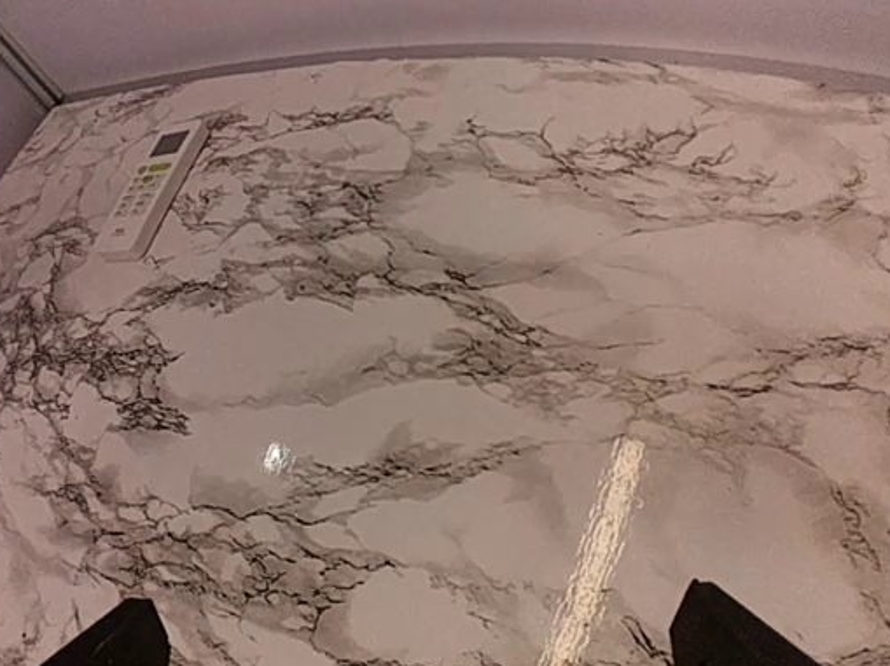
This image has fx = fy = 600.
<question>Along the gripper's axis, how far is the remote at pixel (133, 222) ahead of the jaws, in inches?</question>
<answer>~14.9 inches.</answer>
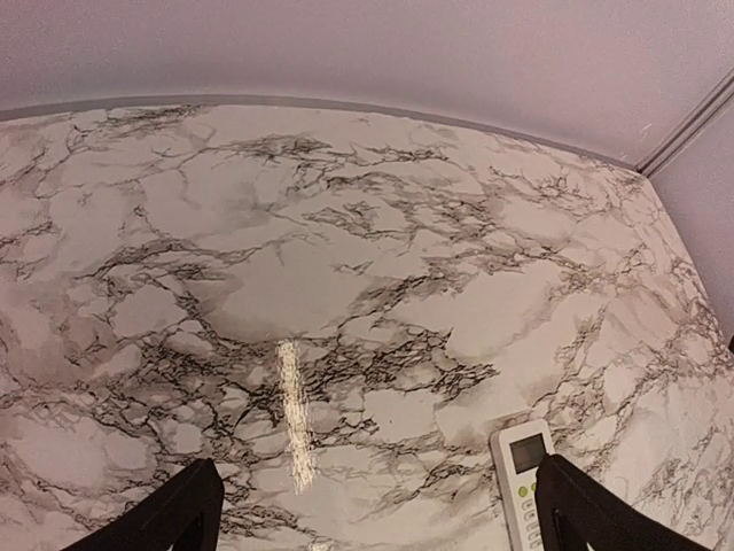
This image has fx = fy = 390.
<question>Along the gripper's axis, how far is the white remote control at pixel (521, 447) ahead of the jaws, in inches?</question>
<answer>~5.5 inches.</answer>
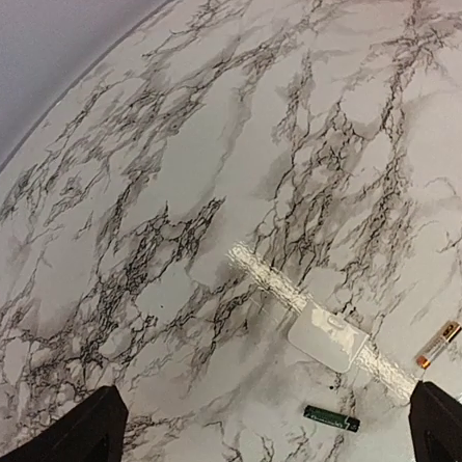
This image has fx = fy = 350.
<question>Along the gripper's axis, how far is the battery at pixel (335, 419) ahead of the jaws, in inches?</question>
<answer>~3.6 inches.</answer>
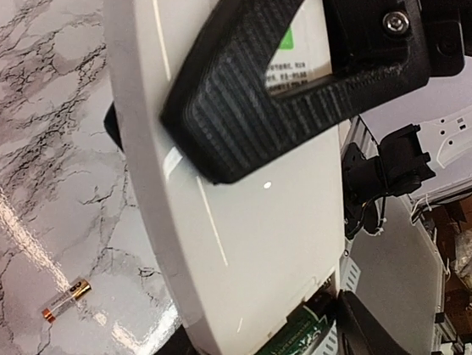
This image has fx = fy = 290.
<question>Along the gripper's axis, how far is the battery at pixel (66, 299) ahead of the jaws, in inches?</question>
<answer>~1.2 inches.</answer>
